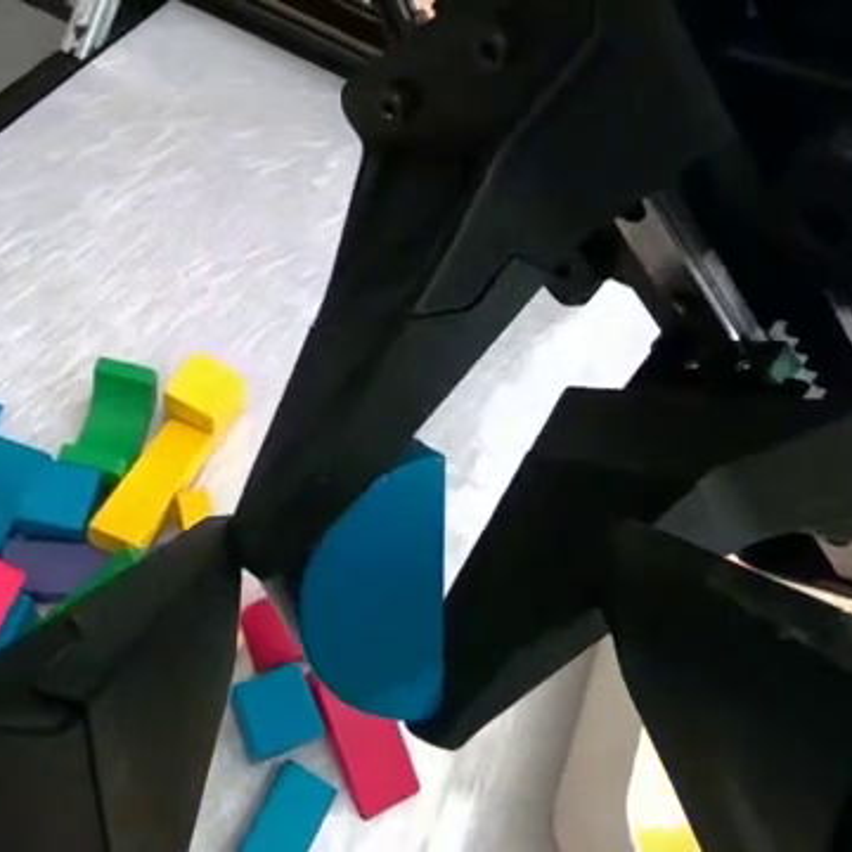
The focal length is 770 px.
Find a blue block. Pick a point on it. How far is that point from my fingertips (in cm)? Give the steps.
Where the fingertips would meet: pixel (415, 557), depth: about 10.9 cm
Blue block: pixel (377, 581), depth: about 9.7 cm
Ahead = object depth - fingertip depth = 9.7 - 10.9 = -1.2 cm
Right of the fingertips: about -0.6 cm
Down from the fingertips: about 0.1 cm
Distance = sqrt(ahead^2 + right^2 + down^2) = sqrt((-1.2)^2 + (-0.6)^2 + 0.1^2) = 1.3 cm
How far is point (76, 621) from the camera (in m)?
0.073
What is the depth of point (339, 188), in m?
0.515
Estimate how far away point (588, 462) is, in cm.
12.8
